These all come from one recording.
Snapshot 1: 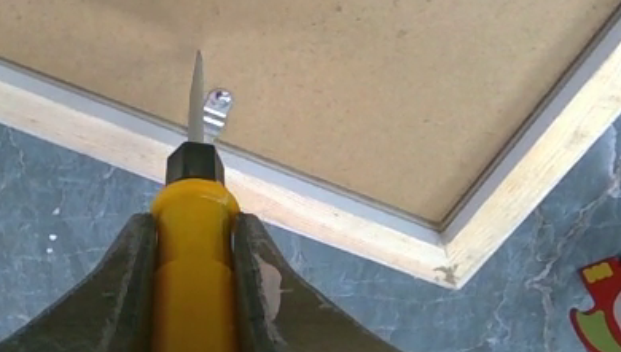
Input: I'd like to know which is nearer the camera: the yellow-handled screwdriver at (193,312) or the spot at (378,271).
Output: The yellow-handled screwdriver at (193,312).
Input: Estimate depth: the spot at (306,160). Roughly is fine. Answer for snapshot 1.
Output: 23 cm.
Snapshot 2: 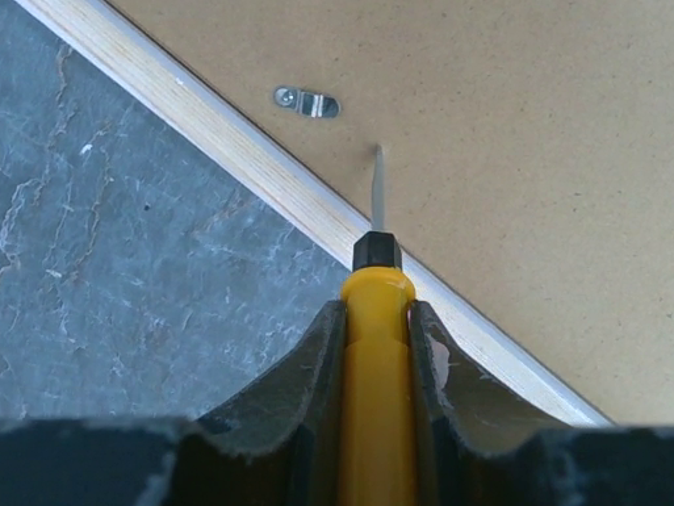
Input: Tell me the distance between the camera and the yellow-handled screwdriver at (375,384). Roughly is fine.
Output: 9 cm.
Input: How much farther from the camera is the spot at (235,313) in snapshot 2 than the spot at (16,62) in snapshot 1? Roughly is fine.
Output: 4 cm.
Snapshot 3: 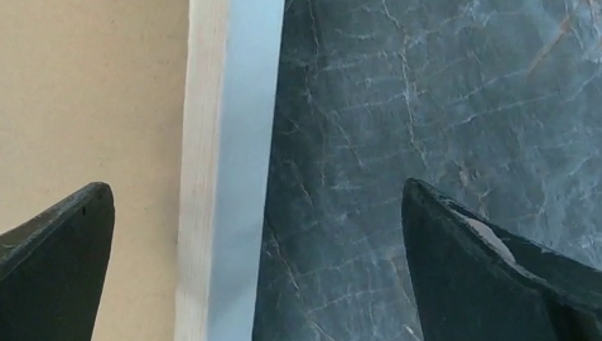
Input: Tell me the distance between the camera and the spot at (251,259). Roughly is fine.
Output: 17 cm.
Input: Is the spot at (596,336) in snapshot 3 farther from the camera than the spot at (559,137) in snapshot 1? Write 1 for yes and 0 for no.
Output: 0
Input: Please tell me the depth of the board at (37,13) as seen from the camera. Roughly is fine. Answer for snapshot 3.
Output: 26 cm.
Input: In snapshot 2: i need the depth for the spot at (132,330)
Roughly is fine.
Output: 26 cm.
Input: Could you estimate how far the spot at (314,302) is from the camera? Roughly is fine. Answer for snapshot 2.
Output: 24 cm.
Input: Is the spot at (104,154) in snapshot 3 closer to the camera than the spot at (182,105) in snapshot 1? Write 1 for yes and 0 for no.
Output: 0
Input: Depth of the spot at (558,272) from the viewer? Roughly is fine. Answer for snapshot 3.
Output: 9 cm.
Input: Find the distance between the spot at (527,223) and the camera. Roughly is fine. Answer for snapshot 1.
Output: 26 cm.
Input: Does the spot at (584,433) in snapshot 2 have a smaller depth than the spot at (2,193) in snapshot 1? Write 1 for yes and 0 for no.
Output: 1
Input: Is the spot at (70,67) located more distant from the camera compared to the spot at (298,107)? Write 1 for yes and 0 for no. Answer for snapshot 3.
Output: 1
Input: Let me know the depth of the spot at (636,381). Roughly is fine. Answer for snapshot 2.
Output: 22 cm.
